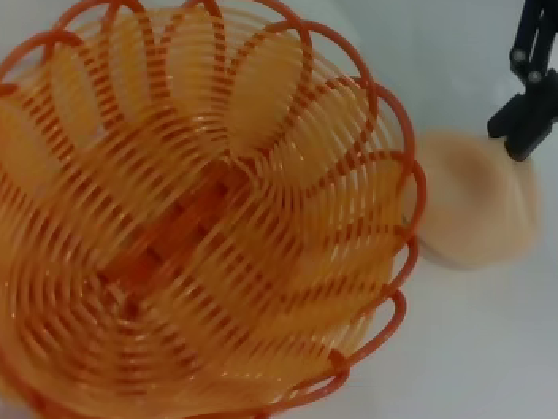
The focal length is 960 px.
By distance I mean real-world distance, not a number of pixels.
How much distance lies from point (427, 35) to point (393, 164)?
0.408 feet

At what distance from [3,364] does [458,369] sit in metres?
0.180

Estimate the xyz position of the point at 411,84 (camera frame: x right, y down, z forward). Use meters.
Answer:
(0.056, -0.053, 0.412)

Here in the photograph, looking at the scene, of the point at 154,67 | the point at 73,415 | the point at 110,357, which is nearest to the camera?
the point at 73,415

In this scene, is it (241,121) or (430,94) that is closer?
(241,121)

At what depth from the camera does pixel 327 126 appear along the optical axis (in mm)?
341

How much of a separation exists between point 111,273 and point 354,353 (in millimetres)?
74

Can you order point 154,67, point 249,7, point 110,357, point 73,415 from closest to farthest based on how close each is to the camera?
point 73,415
point 110,357
point 154,67
point 249,7

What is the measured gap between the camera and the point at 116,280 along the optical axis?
0.279 metres

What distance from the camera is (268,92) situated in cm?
33.7

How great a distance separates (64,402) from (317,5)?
0.765ft

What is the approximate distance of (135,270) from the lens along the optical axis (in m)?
0.284

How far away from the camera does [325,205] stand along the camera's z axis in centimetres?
33.1

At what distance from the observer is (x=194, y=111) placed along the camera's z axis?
327 mm

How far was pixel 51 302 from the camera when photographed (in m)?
0.265

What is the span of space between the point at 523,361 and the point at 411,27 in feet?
0.507

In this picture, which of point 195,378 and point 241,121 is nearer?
point 195,378

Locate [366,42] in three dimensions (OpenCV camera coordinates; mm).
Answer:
(38, -72, 411)

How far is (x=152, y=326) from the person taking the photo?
10.89 inches

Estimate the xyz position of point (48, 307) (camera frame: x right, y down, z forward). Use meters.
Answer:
(-0.063, 0.027, 0.265)

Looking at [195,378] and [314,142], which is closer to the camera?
[195,378]

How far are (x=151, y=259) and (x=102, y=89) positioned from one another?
0.055 meters

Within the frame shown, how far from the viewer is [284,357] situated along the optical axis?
0.272 m
